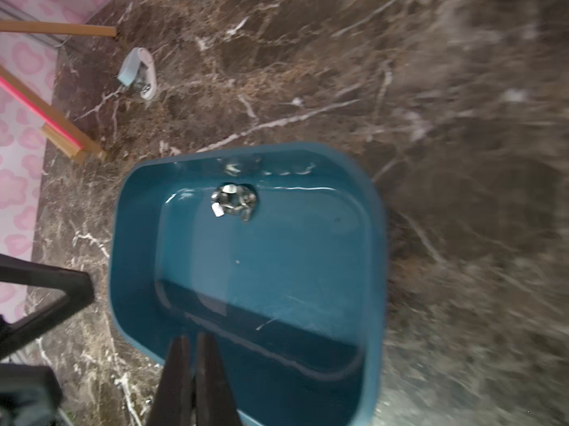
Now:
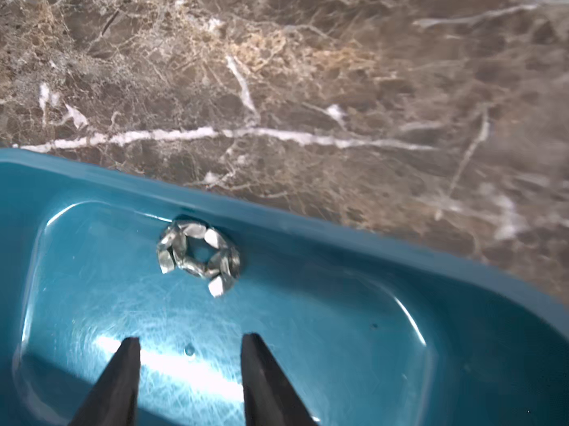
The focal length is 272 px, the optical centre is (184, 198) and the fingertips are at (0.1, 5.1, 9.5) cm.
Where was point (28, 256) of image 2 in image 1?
[157, 224]
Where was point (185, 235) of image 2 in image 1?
[225, 192]
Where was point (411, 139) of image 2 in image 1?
[343, 99]
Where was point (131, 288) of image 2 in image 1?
[204, 230]
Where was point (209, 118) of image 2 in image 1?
[234, 129]
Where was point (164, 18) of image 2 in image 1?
[208, 89]
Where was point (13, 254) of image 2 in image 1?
[150, 222]
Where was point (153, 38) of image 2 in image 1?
[204, 100]
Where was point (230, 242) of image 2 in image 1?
[249, 189]
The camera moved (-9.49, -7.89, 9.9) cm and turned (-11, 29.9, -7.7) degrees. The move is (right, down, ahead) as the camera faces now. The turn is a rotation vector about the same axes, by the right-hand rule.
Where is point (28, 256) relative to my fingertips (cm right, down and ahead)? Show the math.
In image 1: (157, 224)
Lens distortion: small
With the camera's turn undone = (157, 224) rotated by (11, -29.9, 7.7) degrees = (-11, 154)
Parallax in y = 154 - 256 = -102 px
Pixels from centre = 154 - 198 = -44 px
Depth = (focal length * move down - pixels from centre * move ahead) / parallax = (272 * (-7.89) - (-44) * 9.9) / (-102) = (-2146.08 - (-435.6)) / (-102) = -1710.48 / (-102) = 16.8 cm
Right of the camera: about -9.7 cm
Down from the camera: about 3.3 cm
Offset = (right, down, depth) - fingertips = (-9.7, 3.3, 16.8) - (0.1, 5.1, 9.5) = (-9.8, -1.8, 7.3) cm
Is that point where the fingertips would close? no
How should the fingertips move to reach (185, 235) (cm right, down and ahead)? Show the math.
In image 1: (225, 192)
Lens distortion: small
With the camera's turn undone = (225, 192) rotated by (11, -29.9, 7.7) degrees = (81, 132)
Parallax in x = 81 - 185 = -104 px
Pixels from centre = 81 - 184 = -103 px
Depth = (focal length * move right - pixels from centre * move ahead) / parallax = (272 * (-9.49) - (-103) * 9.9) / (-104) = (-2581.28 - (-1019.7)) / (-104) = -1561.58 / (-104) = 15.0 cm
Right of the camera: about 0.0 cm
Down from the camera: about 1.9 cm
Offset = (right, down, depth) - fingertips = (0.0, 1.9, 15.0) - (0.1, 5.1, 9.5) = (-0.1, -3.2, 5.5) cm
Is that point where the fingertips would close? no
